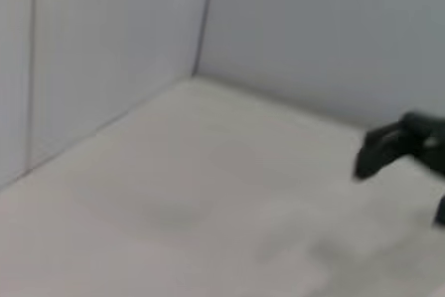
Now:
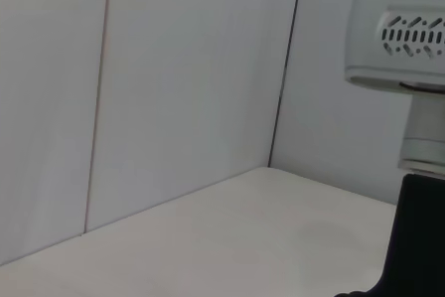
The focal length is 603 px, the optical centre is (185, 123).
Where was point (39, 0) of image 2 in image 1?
out of view
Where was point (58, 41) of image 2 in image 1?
out of view
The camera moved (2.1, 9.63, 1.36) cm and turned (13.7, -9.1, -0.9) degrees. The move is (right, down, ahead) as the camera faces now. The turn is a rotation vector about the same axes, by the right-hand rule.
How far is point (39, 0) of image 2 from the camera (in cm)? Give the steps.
Same point in image 1: out of view, so can't triangulate
Estimated depth ≈ 45.6 cm
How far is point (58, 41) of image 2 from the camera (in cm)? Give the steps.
Same point in image 1: out of view, so can't triangulate
Estimated depth ≈ 48.2 cm
